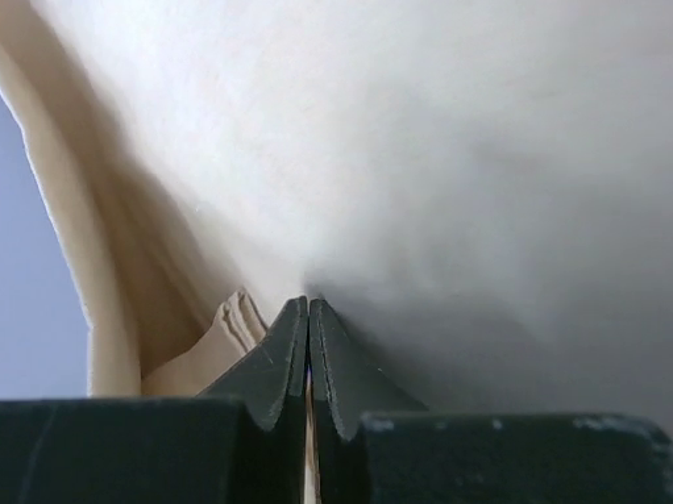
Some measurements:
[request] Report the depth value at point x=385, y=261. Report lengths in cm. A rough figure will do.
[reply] 11 cm.
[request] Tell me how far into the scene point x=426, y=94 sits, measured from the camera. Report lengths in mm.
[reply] 82 mm.
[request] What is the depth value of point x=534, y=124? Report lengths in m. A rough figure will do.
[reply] 0.07 m.
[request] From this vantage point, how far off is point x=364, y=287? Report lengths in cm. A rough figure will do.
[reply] 12 cm.
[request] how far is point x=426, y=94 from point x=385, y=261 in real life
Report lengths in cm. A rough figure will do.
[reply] 4 cm.
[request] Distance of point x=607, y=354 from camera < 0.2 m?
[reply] Yes.
